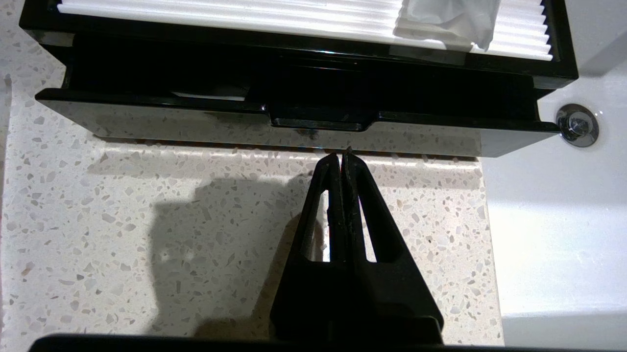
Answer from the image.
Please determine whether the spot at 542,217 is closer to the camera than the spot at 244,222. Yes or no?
No

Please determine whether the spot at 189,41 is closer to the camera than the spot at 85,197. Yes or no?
Yes

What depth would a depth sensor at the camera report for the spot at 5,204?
Approx. 15.6 centimeters

